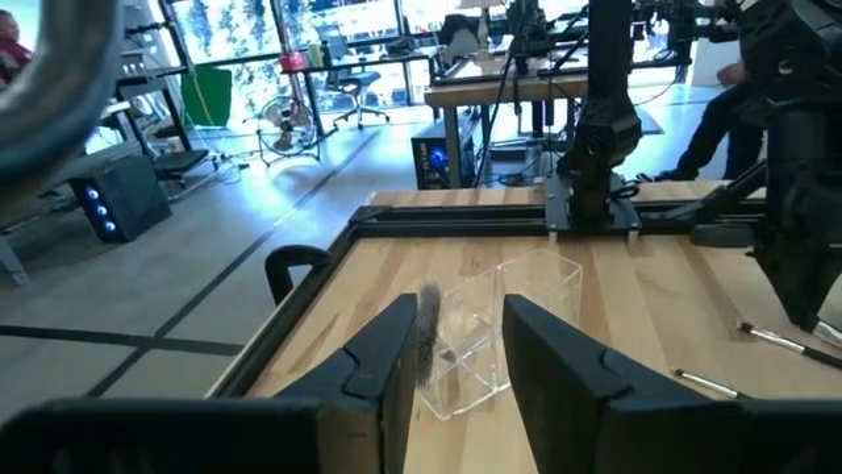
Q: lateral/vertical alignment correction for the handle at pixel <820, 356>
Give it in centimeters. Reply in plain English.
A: The alignment correction needed for the handle at pixel <820, 356> in the tool frame is 33.8 centimeters to the right and 16.7 centimeters down.
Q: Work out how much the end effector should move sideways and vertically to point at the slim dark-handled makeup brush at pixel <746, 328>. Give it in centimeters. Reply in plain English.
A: To face the slim dark-handled makeup brush at pixel <746, 328> head-on, the hand should translate 30.6 centimeters to the right and 16.7 centimeters down.
